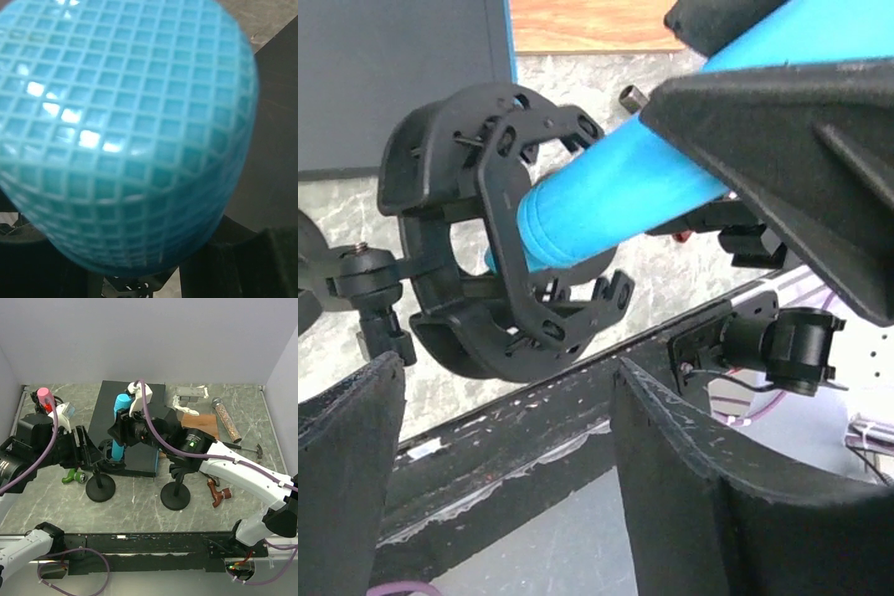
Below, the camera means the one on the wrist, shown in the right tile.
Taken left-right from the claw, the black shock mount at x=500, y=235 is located 3 mm left.
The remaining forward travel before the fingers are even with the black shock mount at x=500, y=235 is 41 mm.
